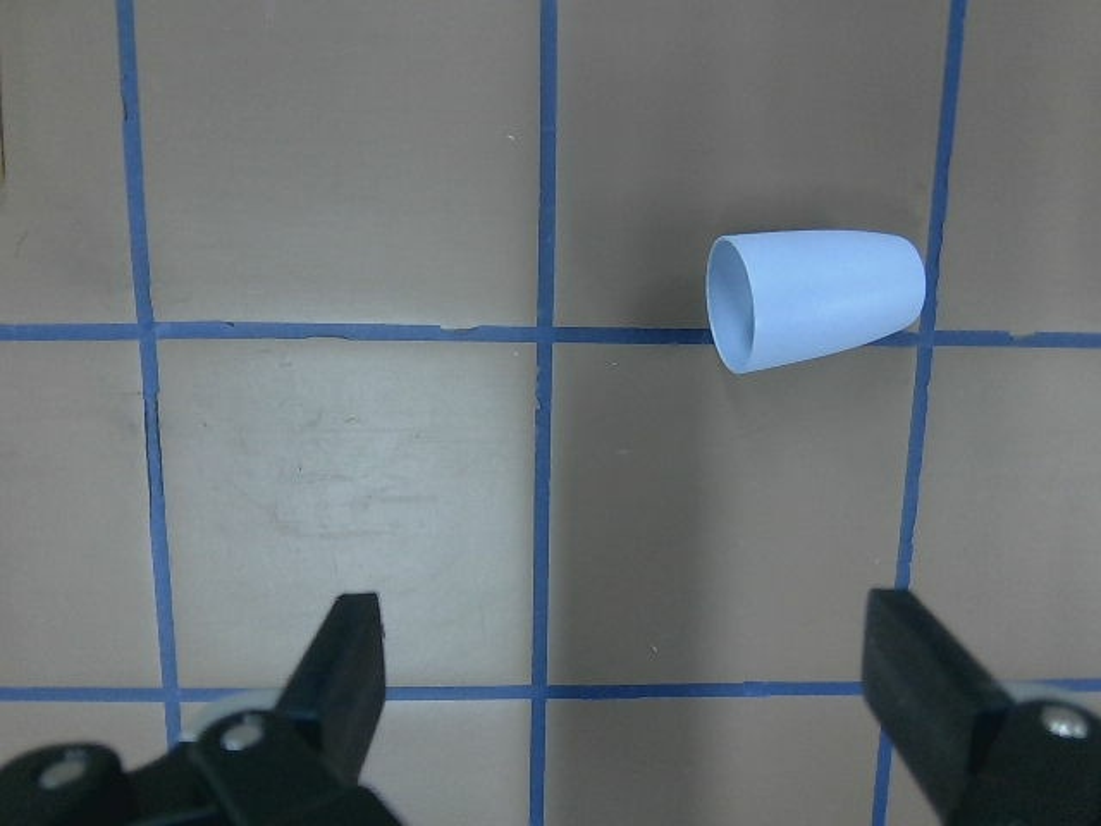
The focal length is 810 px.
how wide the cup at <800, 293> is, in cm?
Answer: 6.8
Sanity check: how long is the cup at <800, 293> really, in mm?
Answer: 120
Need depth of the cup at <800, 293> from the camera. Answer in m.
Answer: 0.425
